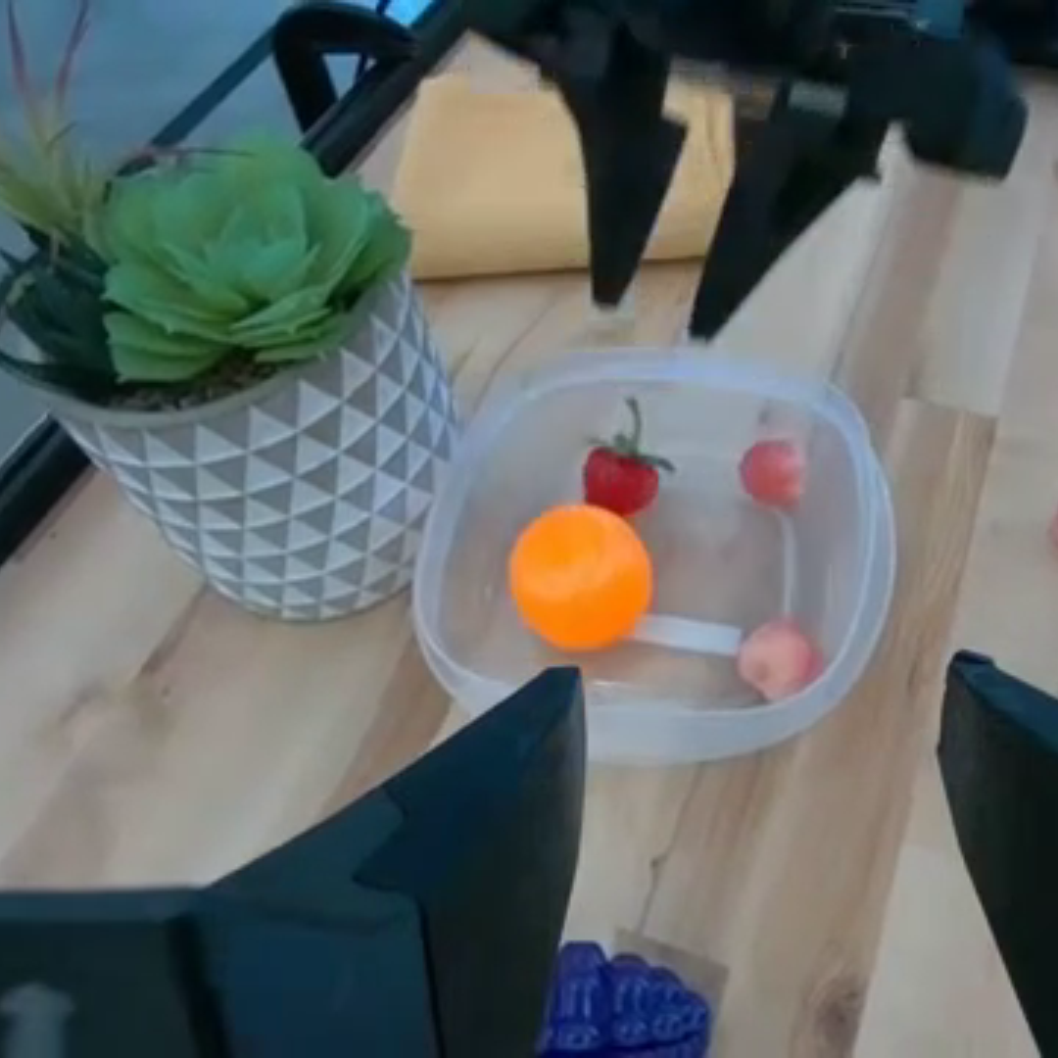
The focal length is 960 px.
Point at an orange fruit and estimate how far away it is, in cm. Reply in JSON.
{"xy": [577, 559], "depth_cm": 34.4}
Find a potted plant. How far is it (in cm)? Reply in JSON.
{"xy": [224, 351], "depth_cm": 29.7}
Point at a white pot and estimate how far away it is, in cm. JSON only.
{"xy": [283, 474], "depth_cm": 32.3}
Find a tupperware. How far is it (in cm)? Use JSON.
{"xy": [753, 562], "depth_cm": 39.7}
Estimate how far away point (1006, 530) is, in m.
0.400
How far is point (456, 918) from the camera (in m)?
0.064
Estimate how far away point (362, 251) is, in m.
0.316
